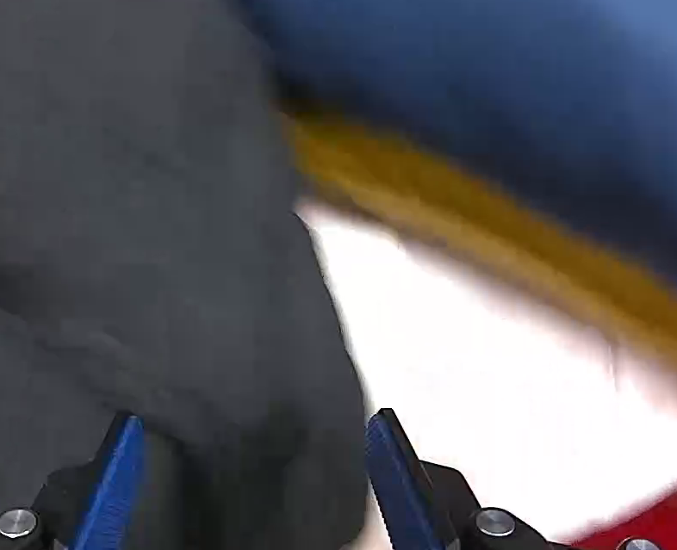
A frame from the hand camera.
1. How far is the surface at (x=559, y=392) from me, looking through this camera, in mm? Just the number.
264
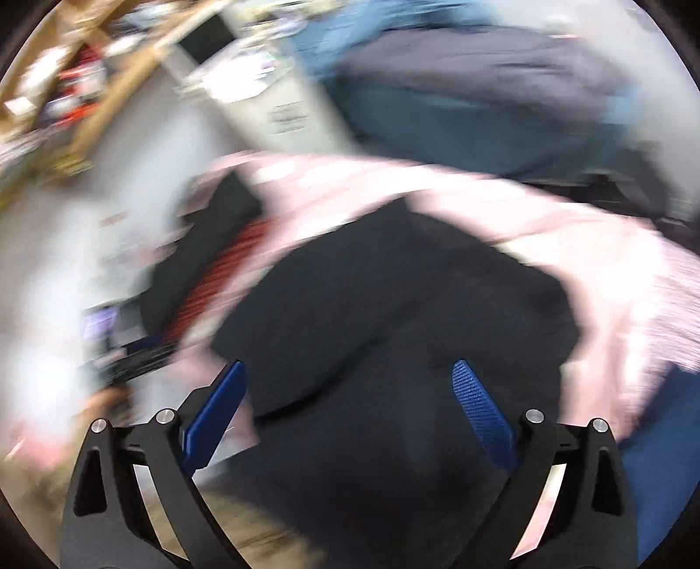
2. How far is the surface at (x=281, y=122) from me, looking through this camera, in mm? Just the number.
912
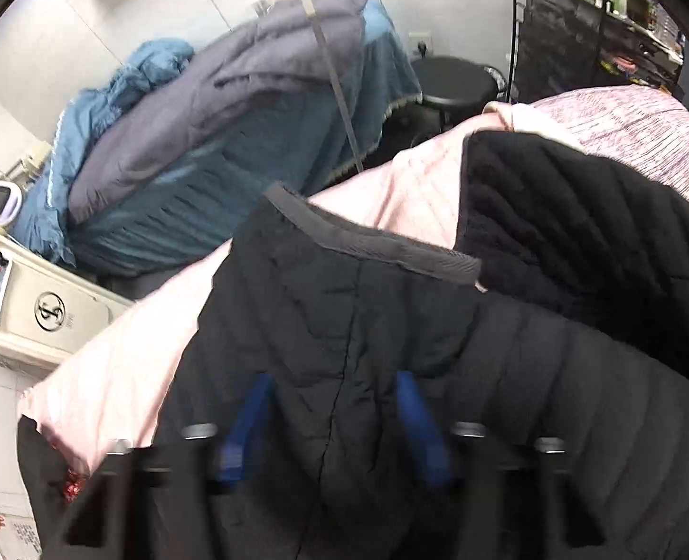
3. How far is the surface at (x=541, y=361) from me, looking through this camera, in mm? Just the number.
107
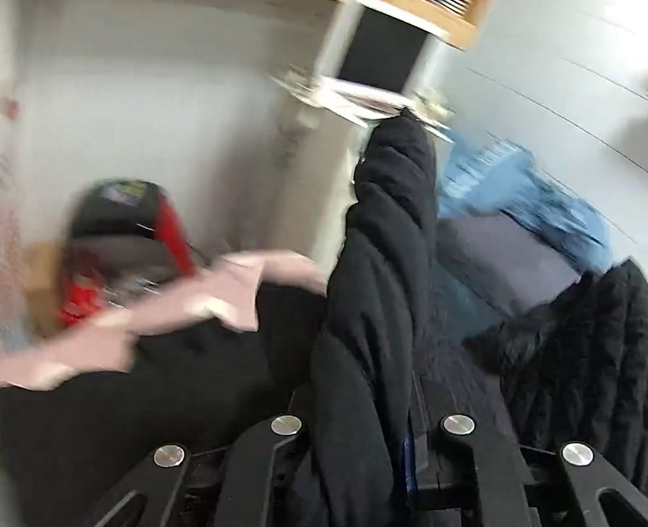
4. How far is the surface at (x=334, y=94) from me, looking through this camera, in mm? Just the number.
923
